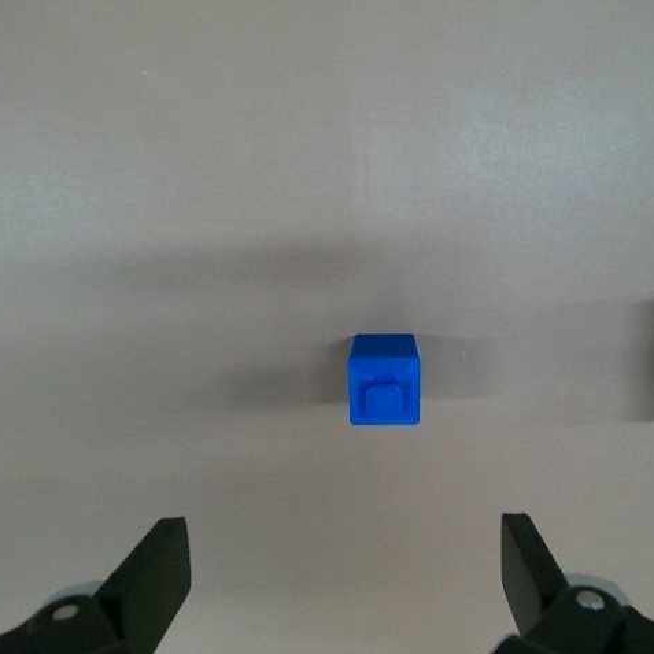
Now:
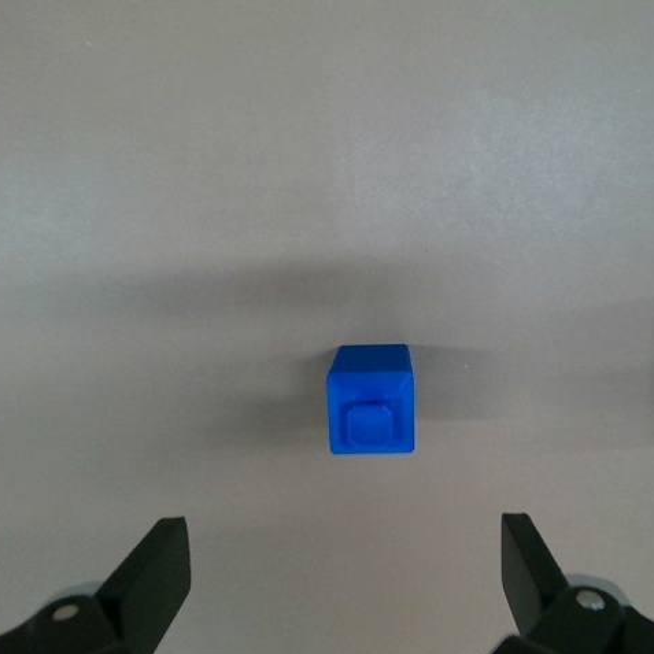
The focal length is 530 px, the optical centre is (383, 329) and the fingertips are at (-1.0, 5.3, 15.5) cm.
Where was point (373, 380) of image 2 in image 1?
[386, 364]
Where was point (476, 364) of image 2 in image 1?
[472, 351]
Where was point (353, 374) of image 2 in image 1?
[369, 359]
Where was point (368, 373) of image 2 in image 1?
[382, 358]
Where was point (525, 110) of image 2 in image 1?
[518, 136]
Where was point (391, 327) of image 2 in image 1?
[400, 317]
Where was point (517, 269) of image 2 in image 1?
[508, 271]
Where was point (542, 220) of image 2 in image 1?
[530, 229]
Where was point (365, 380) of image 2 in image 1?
[379, 364]
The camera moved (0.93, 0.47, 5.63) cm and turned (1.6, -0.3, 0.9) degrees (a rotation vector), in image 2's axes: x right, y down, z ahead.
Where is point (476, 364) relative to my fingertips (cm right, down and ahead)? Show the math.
Match in image 1: (472, 351)
Lens distortion: small
With the camera's turn undone = (472, 351) rotated by (-1.6, 0.3, -0.9) degrees = (475, 364)
Shift in x = 475 - 476 = -1 px, too small to triangulate
Estimated depth ~ 33.8 cm
Right of the camera = (x - centre x) * depth / focal length = (476 - 383) * 33.8 / 530 = 5.9 cm
Down from the camera = (y - centre y) * depth / focal length = (364 - 329) * 33.8 / 530 = 2.2 cm
Offset = (right, down, depth) - fingertips = (5.9, 2.2, 33.8) - (-1.0, 5.3, 15.5) = (6.9, -3.1, 18.3) cm
Between the fingers? no
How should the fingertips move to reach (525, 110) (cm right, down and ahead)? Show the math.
Match in image 1: (518, 136)
Lens distortion: small
With the camera's turn undone = (518, 136) rotated by (-1.6, 0.3, -0.9) degrees = (517, 150)
Shift in y = 150 - 110 = 40 px
Pixels from centre = 150 - 329 = -179 px
Depth = (focal length * move down - pixels from centre * move ahead) / shift = (530 * 0.47 - (-179) * 5.63) / 40 = (249.1 - (-1007.77)) / 40 = 1256.87 / 40 = 31.4 cm
Right of the camera ~ 8.5 cm
Down from the camera ~ -13.2 cm
Offset = (right, down, depth) - fingertips = (8.5, -13.2, 31.4) - (-1.0, 5.3, 15.5) = (9.5, -18.5, 15.9) cm
Between the fingers? no
